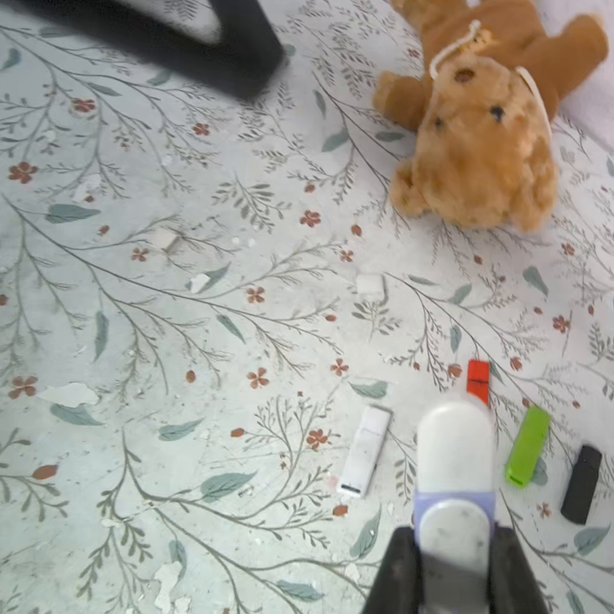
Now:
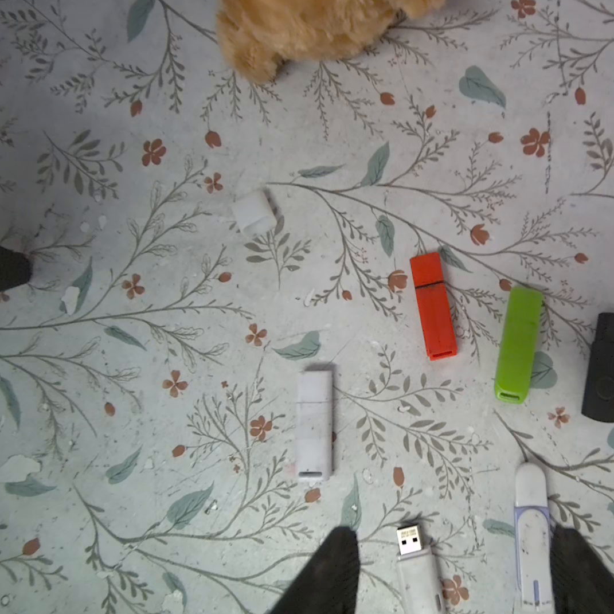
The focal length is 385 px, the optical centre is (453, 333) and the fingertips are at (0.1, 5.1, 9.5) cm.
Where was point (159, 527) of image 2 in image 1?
[188, 495]
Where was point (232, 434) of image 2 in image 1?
[290, 435]
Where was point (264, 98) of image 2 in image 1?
[399, 223]
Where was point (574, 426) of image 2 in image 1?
[553, 521]
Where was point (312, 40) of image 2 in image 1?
[459, 214]
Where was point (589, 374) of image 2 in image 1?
[570, 486]
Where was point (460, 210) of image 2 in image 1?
[507, 343]
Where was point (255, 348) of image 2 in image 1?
[335, 376]
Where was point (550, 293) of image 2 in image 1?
[553, 419]
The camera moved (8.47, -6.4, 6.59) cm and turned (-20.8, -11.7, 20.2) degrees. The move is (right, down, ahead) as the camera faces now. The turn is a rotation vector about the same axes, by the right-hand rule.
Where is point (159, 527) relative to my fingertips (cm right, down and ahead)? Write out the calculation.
Same point in image 1: (188, 495)
Lens distortion: small
With the camera's turn undone = (188, 495) rotated by (20.8, 11.7, -20.2) degrees = (345, 394)
Disparity in x = 345 - 159 = 186 px
Pixels from centre = 345 - 453 = -108 px
Depth = (focal length · move right - pixels from centre · move ahead) / disparity = (385 · 8.47 - (-108) · 6.59) / 186 = (3260.95 - (-711.72)) / 186 = 3972.67 / 186 = 21.4 cm
Right of the camera ≈ -16.4 cm
Down from the camera ≈ 10.1 cm
From the fingertips = (right, down, depth) - fingertips = (-16.4, 10.1, 21.4) - (0.1, 5.1, 9.5) = (-16.5, 5.0, 11.9) cm
Between the fingers? no
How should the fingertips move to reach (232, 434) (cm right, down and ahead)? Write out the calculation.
Same point in image 1: (290, 435)
Lens distortion: small
With the camera's turn undone = (290, 435) rotated by (20.8, 11.7, -20.2) degrees = (398, 325)
Disparity in x = 398 - 232 = 166 px
Pixels from centre = 398 - 453 = -55 px
Depth = (focal length · move right - pixels from centre · move ahead) / disparity = (385 · 8.47 - (-55) · 6.59) / 166 = (3260.95 - (-362.45)) / 166 = 3623.4 / 166 = 21.8 cm
Right of the camera ≈ -12.6 cm
Down from the camera ≈ 5.3 cm
From the fingertips = (right, down, depth) - fingertips = (-12.6, 5.3, 21.8) - (0.1, 5.1, 9.5) = (-12.7, 0.2, 12.3) cm
Between the fingers? no
